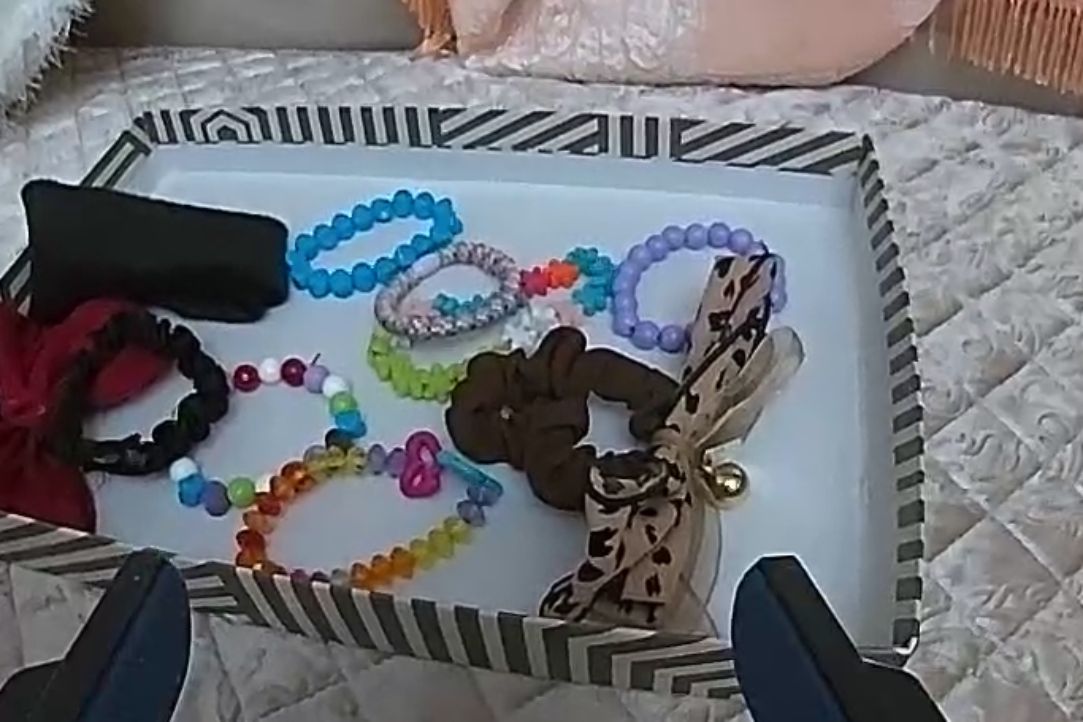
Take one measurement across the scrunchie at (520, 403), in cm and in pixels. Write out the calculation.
True size ≈ 4.6 cm
Edge pixels: (517, 471), (592, 347)
Size in the image = √((592 - 517)² + (471 - 347)²) = 145 px
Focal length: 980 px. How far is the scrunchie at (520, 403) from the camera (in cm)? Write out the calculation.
Distance from the camera = focal length × true size / size in the image = 980 × 4.6 / 145 = 31.1 cm
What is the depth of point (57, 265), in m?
0.353
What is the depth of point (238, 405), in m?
0.344
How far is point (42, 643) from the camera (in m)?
0.280
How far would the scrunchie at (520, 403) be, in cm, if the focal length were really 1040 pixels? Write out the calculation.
Distance from the camera = focal length × true size / size in the image = 1040 × 4.6 / 145 = 33.0 cm
